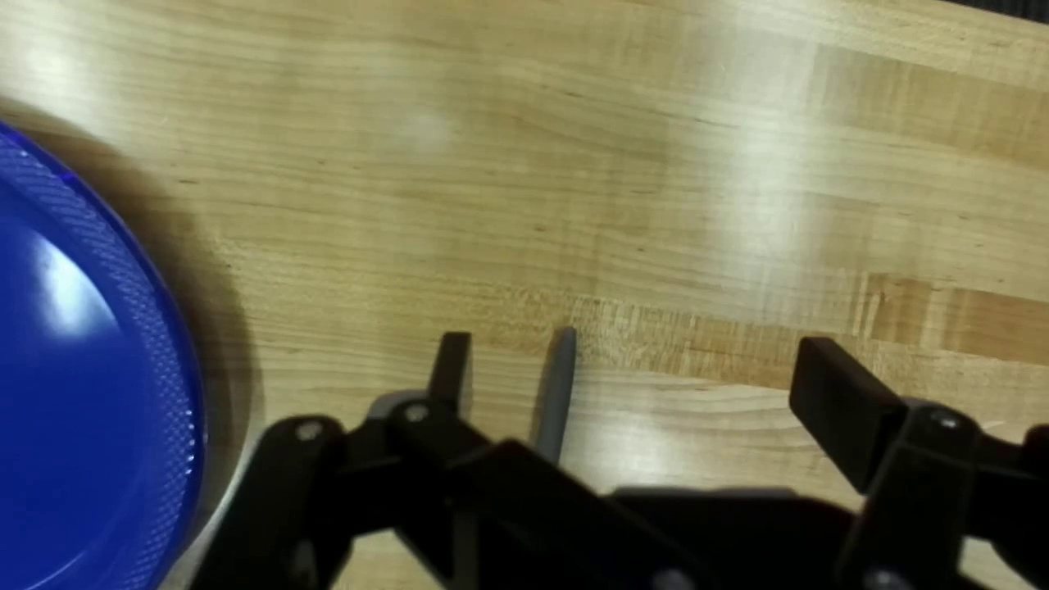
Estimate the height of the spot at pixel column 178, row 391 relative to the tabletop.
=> 2.4 cm
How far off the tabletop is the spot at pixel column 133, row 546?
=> 1.6 cm
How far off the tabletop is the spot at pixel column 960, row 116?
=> 0.0 cm
